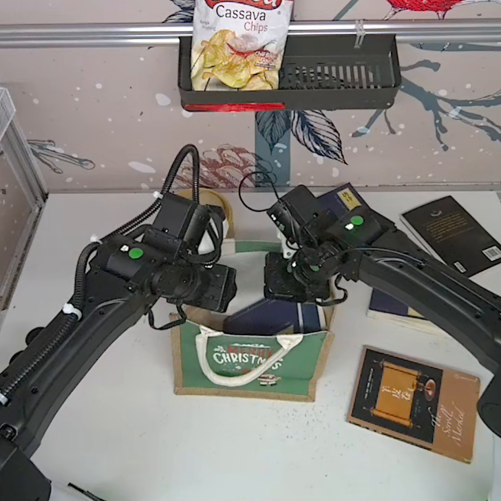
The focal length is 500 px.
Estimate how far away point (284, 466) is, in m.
0.850
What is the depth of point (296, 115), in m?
1.135
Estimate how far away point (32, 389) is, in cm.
44.4
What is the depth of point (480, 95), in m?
1.087
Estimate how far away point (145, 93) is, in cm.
107.9
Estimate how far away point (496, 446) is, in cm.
57.6
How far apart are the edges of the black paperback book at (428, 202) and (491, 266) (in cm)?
20.0
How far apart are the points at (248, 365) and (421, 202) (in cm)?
61.4
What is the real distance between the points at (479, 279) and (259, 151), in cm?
56.8
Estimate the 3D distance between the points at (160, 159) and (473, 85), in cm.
72.7
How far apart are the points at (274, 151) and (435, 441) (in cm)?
70.6
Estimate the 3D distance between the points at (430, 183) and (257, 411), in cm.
73.8
